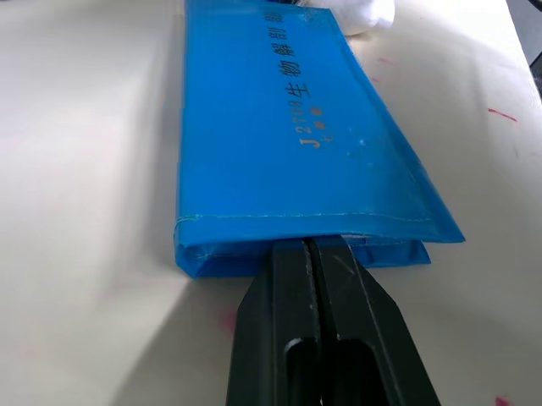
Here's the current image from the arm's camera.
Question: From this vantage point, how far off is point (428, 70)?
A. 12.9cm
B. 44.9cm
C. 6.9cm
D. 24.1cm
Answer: D

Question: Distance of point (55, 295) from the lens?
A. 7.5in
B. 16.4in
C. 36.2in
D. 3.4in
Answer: D

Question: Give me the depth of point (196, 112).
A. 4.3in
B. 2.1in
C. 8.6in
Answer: A

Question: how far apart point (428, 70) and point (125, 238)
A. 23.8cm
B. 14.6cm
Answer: A

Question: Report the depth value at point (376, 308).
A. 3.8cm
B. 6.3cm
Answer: B

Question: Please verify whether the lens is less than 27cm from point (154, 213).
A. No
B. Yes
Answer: B

